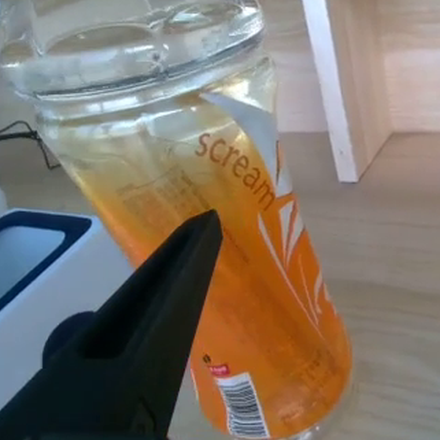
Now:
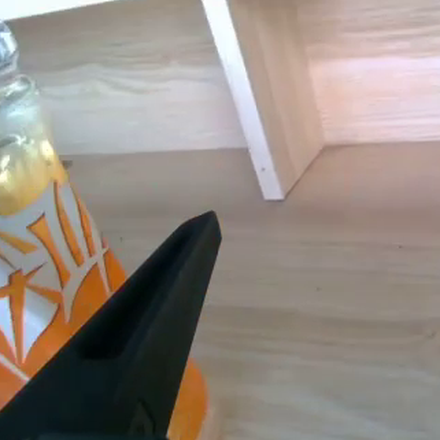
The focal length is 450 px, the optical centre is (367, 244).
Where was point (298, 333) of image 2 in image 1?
[385, 303]
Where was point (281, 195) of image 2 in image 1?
[356, 178]
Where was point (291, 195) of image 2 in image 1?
[364, 178]
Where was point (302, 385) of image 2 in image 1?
[394, 349]
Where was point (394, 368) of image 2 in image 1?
out of view
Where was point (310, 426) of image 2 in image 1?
[406, 384]
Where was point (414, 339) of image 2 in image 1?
out of view
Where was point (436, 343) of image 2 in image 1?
out of view
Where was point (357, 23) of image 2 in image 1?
[435, 15]
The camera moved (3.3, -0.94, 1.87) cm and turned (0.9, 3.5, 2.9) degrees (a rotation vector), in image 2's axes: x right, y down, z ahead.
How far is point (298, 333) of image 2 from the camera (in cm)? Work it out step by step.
Match in image 1: (385, 303)
Lens distortion: small
With the camera's turn undone = (385, 303) rotated by (-0.9, -3.5, -2.9) degrees = (361, 310)
Parallax in x = 361 - 298 = 63 px
Pixels from centre = 361 - 367 = -6 px
Depth = (focal length * move right - pixels from centre * move ahead) / parallax = (450 * 3.3 - (-6) * 1.87) / 63 = (1485 - (-11.22)) / 63 = 1496.22 / 63 = 23.7 cm
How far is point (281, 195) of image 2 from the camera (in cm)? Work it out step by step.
Match in image 1: (356, 178)
Lens distortion: small
With the camera's turn undone = (356, 178) rotated by (-0.9, -3.5, -2.9) degrees = (325, 186)
Parallax in x = 325 - 281 = 44 px
Pixels from centre = 325 - 367 = -42 px
Depth = (focal length * move right - pixels from centre * move ahead) / parallax = (450 * 3.3 - (-42) * 1.87) / 44 = (1485 - (-78.54)) / 44 = 1563.54 / 44 = 35.5 cm
